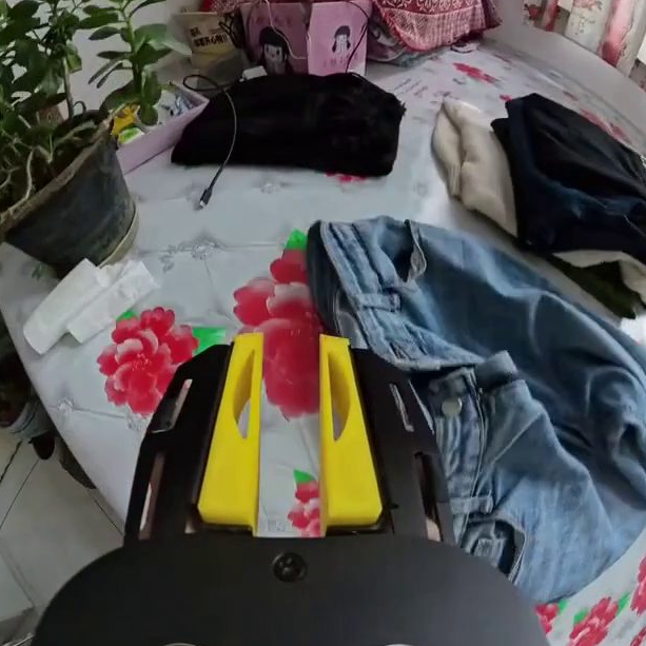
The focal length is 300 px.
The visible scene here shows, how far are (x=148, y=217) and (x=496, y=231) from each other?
1.922 ft

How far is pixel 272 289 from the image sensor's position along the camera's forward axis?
379 mm

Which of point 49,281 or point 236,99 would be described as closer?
point 49,281

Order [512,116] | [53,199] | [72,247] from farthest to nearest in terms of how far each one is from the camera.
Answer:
[512,116]
[72,247]
[53,199]

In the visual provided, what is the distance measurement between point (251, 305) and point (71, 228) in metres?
0.265

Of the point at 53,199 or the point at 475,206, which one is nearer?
the point at 53,199

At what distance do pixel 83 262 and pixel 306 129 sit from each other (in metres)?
0.409

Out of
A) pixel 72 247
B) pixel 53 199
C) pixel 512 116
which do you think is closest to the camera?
pixel 53 199

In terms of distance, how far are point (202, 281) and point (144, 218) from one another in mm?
192

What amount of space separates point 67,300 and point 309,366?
1.127ft

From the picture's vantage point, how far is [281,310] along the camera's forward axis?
36.7 centimetres

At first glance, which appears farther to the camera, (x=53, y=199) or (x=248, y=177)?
(x=248, y=177)

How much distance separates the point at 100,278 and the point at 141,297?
0.067 m

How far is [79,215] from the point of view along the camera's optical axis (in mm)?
283

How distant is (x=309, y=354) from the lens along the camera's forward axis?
34.6 centimetres

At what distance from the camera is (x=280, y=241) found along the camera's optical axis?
16.12 inches

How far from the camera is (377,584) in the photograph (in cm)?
4.2

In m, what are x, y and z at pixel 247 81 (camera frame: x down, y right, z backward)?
(-0.539, -0.154, -0.520)

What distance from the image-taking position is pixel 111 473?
0.271 metres

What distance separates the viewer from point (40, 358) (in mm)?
320

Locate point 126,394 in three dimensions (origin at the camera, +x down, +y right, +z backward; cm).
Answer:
(8.7, -24.3, -31.1)

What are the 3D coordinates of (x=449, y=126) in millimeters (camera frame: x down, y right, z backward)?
(-425, 282, -538)

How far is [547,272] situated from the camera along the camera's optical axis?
416 mm
